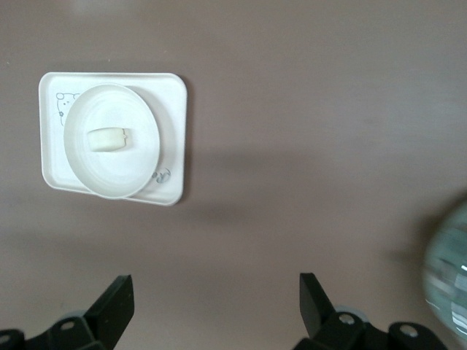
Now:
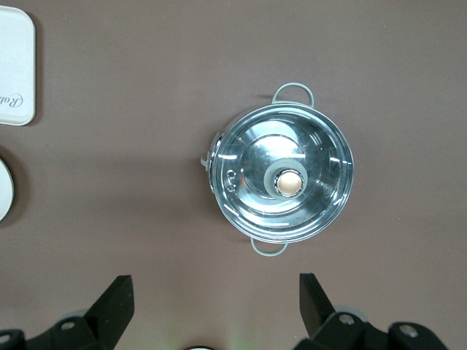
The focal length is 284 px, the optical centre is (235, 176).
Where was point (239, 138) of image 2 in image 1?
out of view
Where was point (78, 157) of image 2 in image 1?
[229, 242]
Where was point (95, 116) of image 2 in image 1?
[252, 192]
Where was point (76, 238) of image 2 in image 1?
[224, 338]
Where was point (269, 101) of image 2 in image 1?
out of view
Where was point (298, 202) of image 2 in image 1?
out of view
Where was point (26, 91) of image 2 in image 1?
[174, 165]
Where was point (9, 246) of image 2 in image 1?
[151, 336]
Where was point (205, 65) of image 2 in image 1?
[414, 118]
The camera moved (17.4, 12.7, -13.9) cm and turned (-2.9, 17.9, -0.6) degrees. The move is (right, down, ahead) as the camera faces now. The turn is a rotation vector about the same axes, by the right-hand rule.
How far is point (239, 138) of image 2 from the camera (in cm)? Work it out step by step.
Match in image 1: out of view, so can't triangulate
Depth by eye ≈ 53.0 cm
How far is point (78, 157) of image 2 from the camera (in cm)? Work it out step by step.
Match in image 1: (229, 242)
Lens distortion: small
Without the rotation = (229, 242) rotated by (2.9, -17.9, 0.6) degrees = (136, 230)
Disparity in y = 230 - 157 = 73 px
Pixels from centre = 230 - 176 = 54 px
Depth = (focal length · move down - pixels from centre · move ahead) / disparity = (284 · 12.7 - 54 · (-13.9)) / 73 = (3606.8 - (-750.6)) / 73 = 4357.4 / 73 = 59.7 cm
